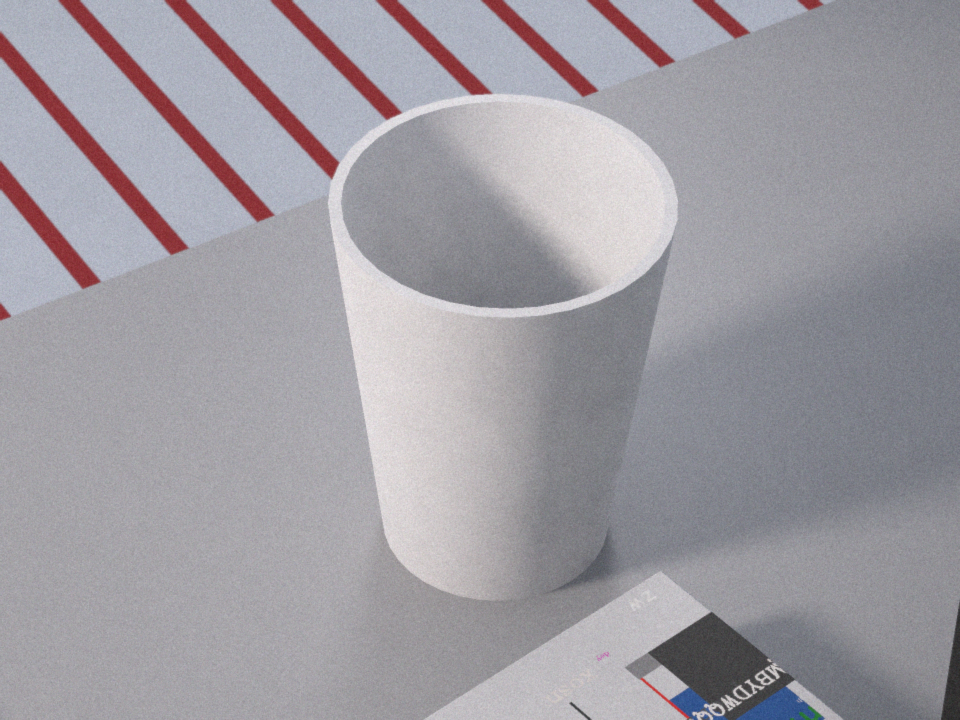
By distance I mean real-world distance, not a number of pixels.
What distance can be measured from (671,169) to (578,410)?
0.187 m

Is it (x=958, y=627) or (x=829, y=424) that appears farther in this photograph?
(x=829, y=424)

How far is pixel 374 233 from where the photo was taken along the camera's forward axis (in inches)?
31.92

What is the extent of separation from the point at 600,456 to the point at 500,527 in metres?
0.030

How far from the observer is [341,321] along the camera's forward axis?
907 mm

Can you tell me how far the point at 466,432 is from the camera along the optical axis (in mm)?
784

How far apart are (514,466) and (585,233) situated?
6.6cm

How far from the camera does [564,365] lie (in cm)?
76.9

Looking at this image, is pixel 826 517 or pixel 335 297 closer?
pixel 826 517

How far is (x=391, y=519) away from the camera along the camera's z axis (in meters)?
0.831

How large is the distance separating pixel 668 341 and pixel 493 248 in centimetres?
8.6

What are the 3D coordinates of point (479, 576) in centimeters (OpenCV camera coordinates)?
(0.0, 5.3, 82.4)

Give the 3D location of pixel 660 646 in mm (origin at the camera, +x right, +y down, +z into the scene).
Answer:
(42, 66, 782)

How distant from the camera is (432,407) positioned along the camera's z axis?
782mm

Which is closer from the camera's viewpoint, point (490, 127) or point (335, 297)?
point (490, 127)

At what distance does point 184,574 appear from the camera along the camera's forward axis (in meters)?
0.837

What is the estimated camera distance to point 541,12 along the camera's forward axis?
2.155 metres
